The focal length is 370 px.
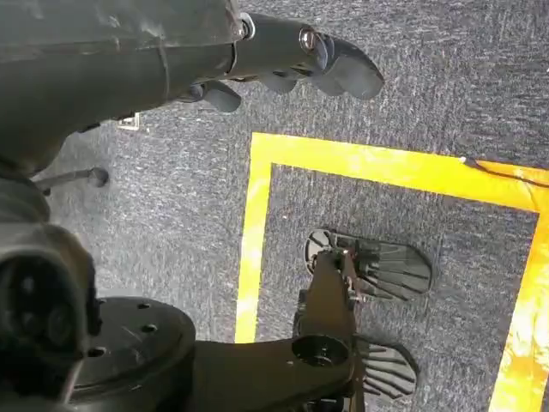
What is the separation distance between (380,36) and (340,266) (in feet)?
1.253

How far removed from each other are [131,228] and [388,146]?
790 mm

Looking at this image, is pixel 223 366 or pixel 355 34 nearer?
pixel 223 366

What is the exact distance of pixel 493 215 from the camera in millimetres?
516

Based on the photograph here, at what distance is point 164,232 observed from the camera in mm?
1000

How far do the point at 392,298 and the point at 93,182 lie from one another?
976 mm

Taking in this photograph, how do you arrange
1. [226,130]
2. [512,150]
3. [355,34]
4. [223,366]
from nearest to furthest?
[223,366], [512,150], [355,34], [226,130]

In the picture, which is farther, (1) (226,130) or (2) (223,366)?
(1) (226,130)

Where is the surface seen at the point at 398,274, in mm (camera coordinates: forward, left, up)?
(596, -205, -113)

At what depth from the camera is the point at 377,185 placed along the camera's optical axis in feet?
2.023

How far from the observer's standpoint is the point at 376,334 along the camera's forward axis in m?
0.645

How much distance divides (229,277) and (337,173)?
37.9cm

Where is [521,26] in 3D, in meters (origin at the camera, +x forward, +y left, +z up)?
(0.474, -0.332, 0.242)

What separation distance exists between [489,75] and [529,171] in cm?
14.6

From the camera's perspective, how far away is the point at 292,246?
2.442 feet

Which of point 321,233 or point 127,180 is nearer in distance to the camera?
point 321,233

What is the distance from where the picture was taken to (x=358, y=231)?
64.7 cm

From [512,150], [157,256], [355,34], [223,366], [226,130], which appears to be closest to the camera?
[223,366]

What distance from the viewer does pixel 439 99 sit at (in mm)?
544

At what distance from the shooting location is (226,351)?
0.900 feet

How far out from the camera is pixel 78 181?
122.5 cm

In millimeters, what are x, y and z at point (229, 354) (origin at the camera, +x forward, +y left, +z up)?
(273, 33, -110)

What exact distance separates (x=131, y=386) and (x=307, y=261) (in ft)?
1.743
